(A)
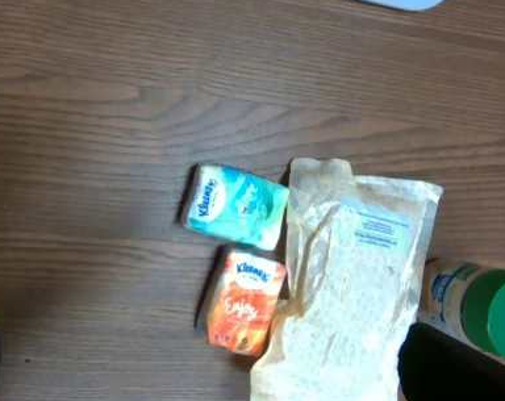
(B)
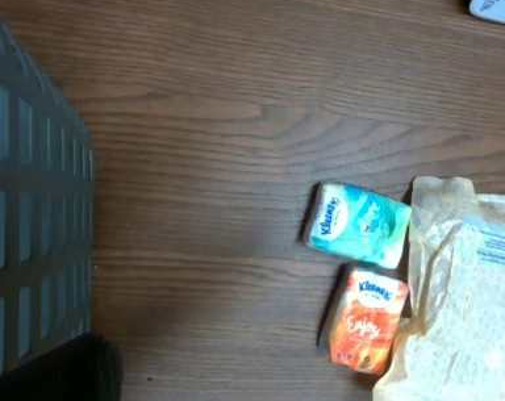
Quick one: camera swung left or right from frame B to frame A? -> right
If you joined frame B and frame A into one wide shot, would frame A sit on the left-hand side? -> no
